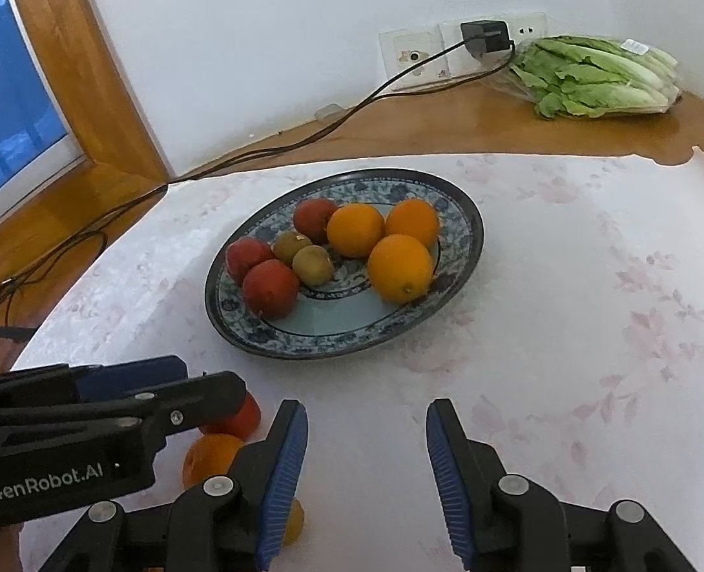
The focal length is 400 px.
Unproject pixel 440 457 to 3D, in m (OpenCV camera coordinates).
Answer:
(0.023, 0.045, 0.097)

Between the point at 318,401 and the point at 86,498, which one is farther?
the point at 318,401

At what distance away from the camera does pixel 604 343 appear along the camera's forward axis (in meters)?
0.16

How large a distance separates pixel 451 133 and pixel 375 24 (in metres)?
0.22

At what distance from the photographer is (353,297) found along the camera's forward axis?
225 millimetres

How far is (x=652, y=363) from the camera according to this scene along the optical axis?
143 millimetres

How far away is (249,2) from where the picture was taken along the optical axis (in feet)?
1.31

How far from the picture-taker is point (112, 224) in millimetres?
477

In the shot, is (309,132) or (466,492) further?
(309,132)

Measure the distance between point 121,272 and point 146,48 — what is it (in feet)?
0.99

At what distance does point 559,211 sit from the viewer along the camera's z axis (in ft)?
0.78

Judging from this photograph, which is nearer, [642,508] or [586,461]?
[642,508]

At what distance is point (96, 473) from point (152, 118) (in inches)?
20.17

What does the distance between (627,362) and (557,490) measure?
70 millimetres

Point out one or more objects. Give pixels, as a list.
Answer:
- wall socket (453, 36)

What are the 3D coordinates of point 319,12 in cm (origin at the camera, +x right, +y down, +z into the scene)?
(-4.6, -35.7, 42.8)

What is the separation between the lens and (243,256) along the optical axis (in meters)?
0.23

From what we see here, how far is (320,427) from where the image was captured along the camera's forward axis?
0.17 metres
